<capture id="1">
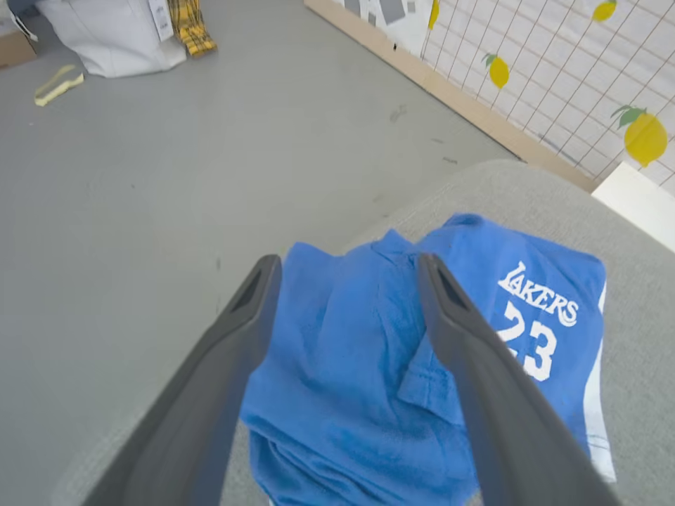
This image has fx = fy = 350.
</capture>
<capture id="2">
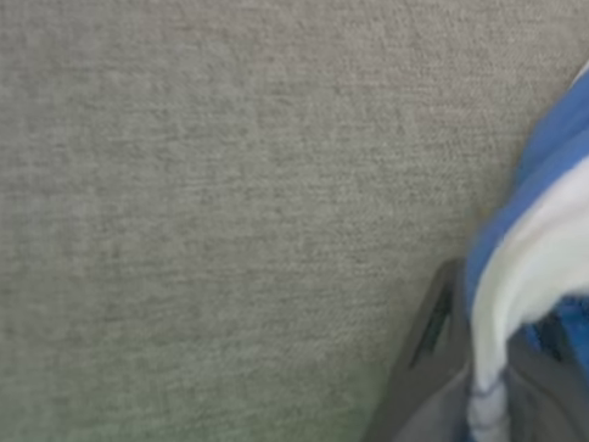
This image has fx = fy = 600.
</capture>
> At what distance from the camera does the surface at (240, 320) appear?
4 inches
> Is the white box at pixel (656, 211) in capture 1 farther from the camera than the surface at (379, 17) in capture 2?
yes
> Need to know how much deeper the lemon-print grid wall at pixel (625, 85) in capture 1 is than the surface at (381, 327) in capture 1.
17 inches
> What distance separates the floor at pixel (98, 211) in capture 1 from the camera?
27 inches
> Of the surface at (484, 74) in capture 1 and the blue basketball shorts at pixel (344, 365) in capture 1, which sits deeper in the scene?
the surface at (484, 74) in capture 1
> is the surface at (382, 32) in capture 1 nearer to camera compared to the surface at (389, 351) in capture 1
no
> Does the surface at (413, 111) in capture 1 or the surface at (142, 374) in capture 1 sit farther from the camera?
the surface at (413, 111) in capture 1
